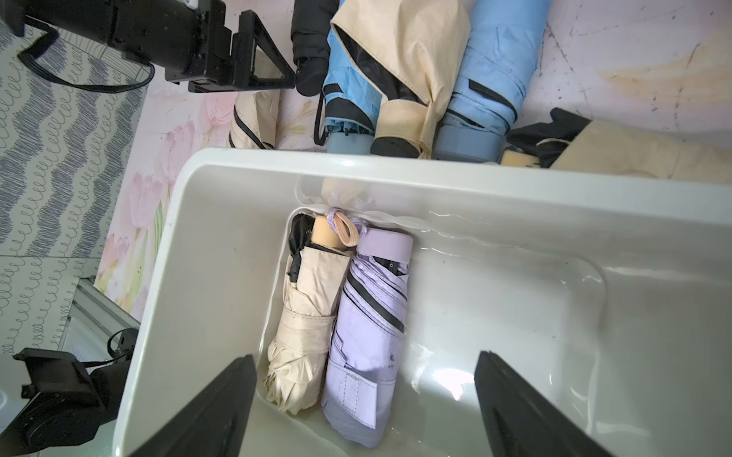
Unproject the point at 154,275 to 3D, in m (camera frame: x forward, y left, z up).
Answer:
(0.176, 0.144, -0.033)

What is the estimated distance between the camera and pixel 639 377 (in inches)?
4.75

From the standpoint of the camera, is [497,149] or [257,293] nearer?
[497,149]

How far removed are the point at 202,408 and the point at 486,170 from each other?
116 mm

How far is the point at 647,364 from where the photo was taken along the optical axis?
11.8 cm

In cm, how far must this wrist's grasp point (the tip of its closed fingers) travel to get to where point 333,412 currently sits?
15.9

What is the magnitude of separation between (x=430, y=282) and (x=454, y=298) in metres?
0.024

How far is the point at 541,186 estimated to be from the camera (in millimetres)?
92

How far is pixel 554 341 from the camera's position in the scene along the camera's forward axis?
198 millimetres

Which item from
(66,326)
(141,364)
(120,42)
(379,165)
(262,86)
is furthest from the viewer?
(66,326)

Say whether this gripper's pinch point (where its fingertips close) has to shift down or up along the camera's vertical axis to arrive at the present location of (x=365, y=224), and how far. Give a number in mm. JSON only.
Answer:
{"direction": "up", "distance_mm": 50}

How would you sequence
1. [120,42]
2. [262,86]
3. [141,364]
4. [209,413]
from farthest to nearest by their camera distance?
[262,86]
[120,42]
[141,364]
[209,413]

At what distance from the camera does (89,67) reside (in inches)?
18.48

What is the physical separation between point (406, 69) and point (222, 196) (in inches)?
6.47

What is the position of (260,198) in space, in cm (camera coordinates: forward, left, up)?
(22.3, 8.9, 2.1)

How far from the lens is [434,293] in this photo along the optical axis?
0.783 feet

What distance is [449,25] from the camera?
190 mm

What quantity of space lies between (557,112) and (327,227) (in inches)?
7.75

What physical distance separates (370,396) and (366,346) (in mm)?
33

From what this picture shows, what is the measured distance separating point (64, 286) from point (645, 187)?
799mm

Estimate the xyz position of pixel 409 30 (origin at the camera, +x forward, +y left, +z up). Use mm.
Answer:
(181, -33, 128)

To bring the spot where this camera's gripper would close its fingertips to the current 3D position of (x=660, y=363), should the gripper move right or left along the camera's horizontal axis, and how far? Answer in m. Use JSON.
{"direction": "right", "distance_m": 0.128}

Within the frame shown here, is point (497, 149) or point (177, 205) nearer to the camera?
point (177, 205)

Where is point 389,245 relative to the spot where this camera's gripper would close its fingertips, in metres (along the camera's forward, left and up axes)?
(0.132, -0.023, 0.033)

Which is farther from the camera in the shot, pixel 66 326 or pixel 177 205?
pixel 66 326

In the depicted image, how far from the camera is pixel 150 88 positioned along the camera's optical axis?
1.666ft

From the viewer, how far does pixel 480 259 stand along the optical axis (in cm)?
22.8
